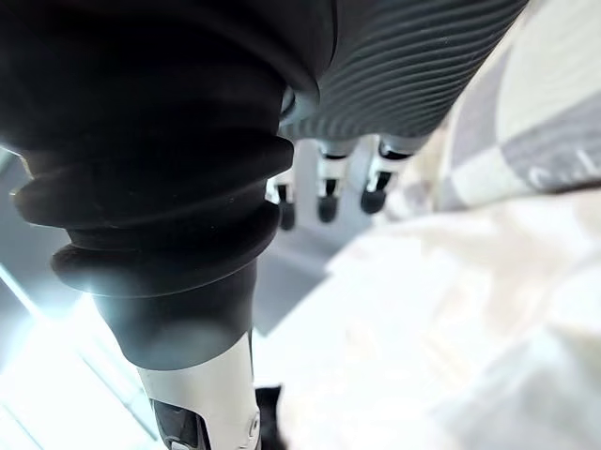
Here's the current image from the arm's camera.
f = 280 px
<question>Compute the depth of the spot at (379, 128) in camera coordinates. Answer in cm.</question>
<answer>About 11.1 cm from the camera.</answer>
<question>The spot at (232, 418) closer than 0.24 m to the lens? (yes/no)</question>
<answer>yes</answer>
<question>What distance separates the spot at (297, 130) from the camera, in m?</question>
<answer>That's 0.110 m.</answer>
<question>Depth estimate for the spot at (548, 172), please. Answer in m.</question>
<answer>Roughly 0.257 m from the viewpoint.</answer>
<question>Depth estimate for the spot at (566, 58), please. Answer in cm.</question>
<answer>Estimated at 21.3 cm.</answer>
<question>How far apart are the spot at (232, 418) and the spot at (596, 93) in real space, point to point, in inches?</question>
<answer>Roughly 11.8 in.</answer>
